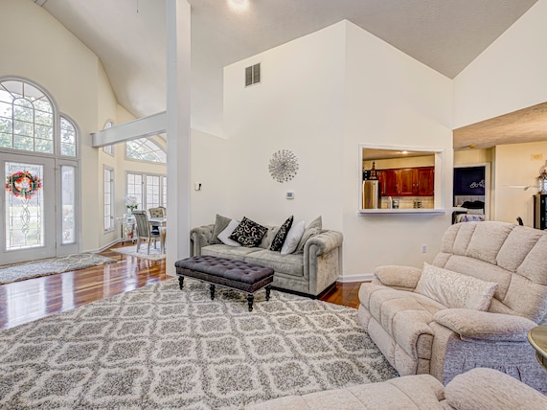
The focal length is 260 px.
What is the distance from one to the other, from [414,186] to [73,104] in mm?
7500

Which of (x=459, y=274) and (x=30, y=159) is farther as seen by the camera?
(x=30, y=159)

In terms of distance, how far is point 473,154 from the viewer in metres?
6.44

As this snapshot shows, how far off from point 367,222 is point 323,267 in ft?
3.89

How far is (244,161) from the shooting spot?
4873mm

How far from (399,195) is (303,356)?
495cm

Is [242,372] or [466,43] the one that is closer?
[242,372]

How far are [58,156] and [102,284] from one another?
331 centimetres

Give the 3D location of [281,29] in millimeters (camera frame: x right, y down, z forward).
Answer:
(109, -2742, 4134)

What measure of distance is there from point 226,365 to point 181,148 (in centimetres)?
314

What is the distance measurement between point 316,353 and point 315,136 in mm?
3065

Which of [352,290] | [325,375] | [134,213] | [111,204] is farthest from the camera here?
[111,204]

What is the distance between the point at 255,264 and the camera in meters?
3.30

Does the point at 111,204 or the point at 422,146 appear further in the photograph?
the point at 111,204

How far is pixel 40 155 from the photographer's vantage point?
4994 millimetres

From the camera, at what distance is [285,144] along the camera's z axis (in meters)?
4.43

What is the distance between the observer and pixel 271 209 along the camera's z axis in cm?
460

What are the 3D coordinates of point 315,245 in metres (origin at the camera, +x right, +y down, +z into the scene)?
(0.49, 0.48, 3.14)

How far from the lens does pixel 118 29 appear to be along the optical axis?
16.3 feet

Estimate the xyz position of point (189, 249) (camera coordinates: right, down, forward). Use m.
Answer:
(-1.36, 0.72, 4.19)

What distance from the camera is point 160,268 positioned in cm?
456

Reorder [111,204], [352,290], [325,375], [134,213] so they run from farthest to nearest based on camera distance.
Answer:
[111,204] > [134,213] > [352,290] > [325,375]

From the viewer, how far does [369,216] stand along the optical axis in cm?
403
